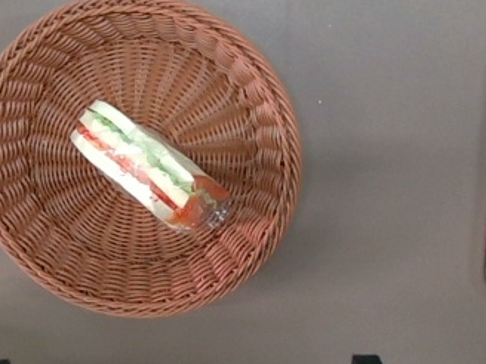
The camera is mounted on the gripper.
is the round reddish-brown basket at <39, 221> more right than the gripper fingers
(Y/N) N
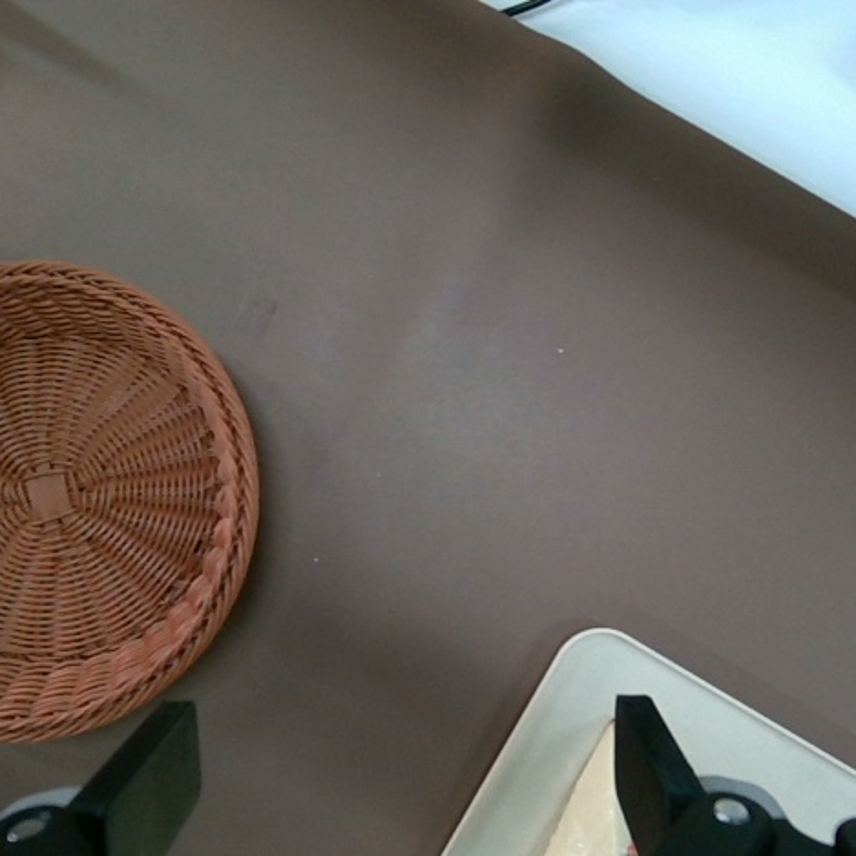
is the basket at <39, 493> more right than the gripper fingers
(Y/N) N
